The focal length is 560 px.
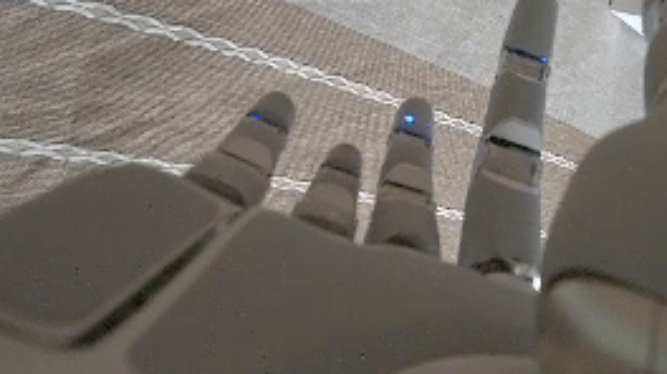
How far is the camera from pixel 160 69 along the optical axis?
541 mm

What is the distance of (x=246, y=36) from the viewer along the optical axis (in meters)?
0.561

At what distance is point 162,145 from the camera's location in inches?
22.15

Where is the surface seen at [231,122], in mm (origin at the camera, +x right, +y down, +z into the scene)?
(-90, -59, 582)

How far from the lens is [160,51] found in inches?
21.13

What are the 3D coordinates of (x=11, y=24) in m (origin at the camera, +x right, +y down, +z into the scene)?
(-0.228, -0.116, 0.493)

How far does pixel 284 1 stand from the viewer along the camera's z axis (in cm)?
56.5

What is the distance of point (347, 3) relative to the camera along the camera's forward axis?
59.3cm

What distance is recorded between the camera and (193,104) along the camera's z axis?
0.562m

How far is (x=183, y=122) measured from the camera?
1.849ft

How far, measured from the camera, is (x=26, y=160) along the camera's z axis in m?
0.529

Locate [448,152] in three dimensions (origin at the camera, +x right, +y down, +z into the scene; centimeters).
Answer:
(14.9, -4.0, 72.0)
